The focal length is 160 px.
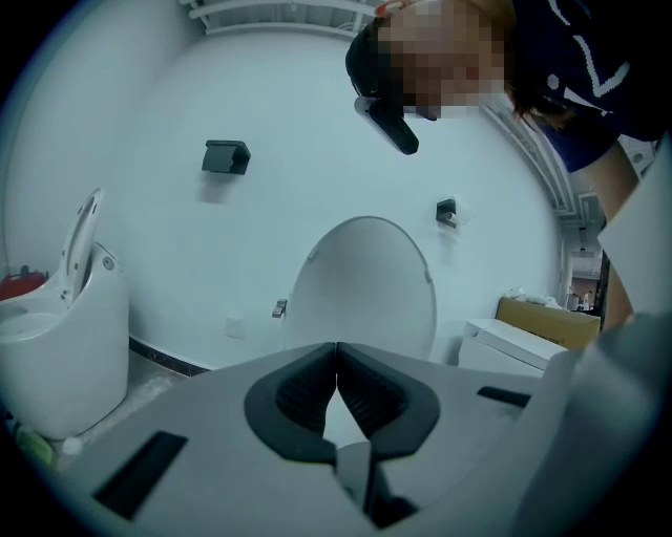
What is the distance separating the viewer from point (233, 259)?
610mm

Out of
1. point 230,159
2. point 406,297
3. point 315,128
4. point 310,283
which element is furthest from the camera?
point 315,128

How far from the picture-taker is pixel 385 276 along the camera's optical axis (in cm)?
37.8

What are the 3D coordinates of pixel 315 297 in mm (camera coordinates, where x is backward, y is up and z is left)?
(-339, -68, 43)

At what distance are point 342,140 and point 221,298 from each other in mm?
960

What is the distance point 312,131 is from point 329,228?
0.52 m

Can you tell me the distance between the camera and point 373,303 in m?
0.36

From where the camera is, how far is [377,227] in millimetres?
392

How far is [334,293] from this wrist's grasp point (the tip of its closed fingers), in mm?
240

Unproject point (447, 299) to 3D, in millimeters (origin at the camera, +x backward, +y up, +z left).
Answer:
(-851, -205, -693)

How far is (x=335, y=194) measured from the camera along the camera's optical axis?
690 millimetres

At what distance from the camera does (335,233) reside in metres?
0.37

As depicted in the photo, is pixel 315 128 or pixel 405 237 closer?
pixel 405 237

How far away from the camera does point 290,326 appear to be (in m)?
0.31

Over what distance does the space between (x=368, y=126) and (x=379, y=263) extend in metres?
0.85

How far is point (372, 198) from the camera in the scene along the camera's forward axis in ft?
2.38

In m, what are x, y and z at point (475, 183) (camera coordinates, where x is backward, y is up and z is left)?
(-0.903, 0.642, -1.074)

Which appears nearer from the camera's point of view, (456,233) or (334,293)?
(334,293)

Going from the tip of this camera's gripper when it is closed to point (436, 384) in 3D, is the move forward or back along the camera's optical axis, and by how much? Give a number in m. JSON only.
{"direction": "back", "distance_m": 0.058}

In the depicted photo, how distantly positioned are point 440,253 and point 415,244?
584 mm

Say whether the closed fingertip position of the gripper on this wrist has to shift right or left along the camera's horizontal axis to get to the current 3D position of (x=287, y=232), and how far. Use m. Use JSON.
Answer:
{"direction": "left", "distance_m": 0.213}

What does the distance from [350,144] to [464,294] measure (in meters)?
1.15

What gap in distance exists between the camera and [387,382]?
6.1 centimetres

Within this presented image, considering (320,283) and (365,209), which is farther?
(365,209)

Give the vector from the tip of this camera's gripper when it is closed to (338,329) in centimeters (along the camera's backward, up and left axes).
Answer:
(-23.2, -9.0, 0.1)

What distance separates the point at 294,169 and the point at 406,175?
0.60 metres

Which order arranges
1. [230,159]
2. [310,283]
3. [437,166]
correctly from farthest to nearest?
1. [437,166]
2. [230,159]
3. [310,283]
